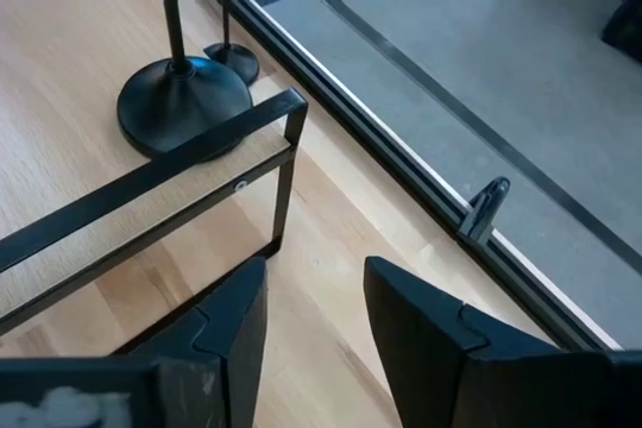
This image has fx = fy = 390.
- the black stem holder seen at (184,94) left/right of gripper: Left
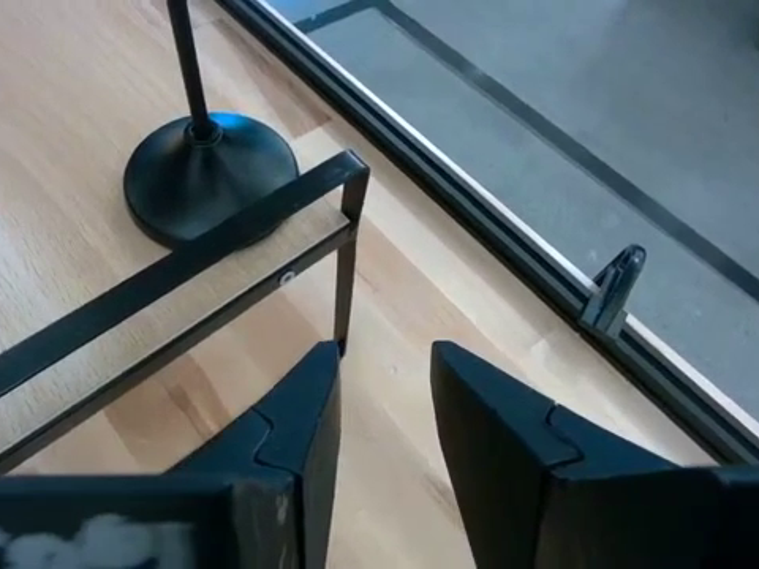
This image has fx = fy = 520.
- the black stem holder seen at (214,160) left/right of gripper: Left
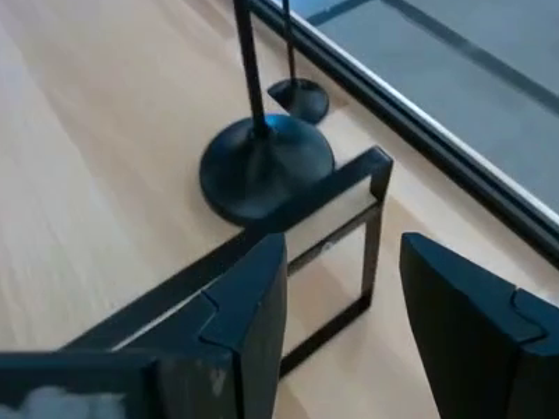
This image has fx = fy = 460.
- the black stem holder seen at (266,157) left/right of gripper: Left
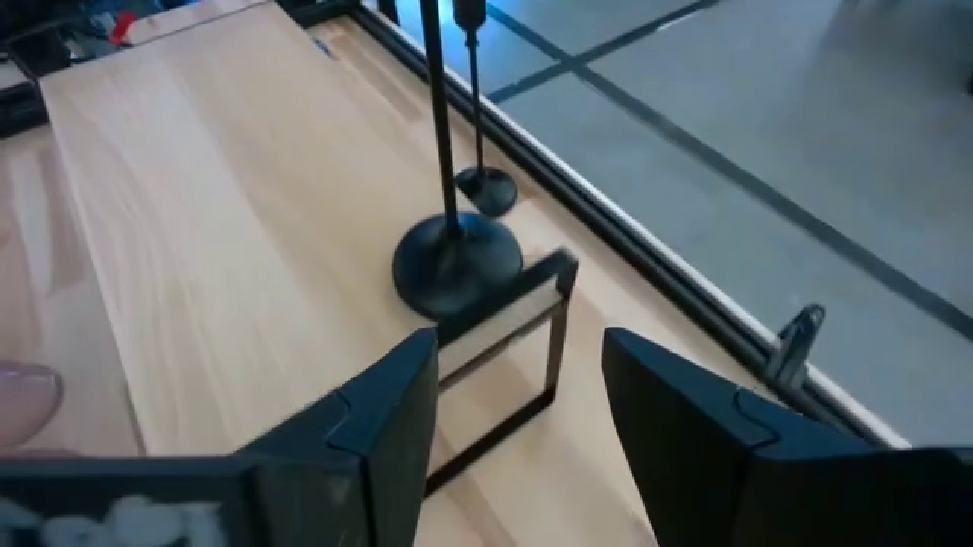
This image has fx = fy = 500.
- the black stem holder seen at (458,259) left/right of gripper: Left
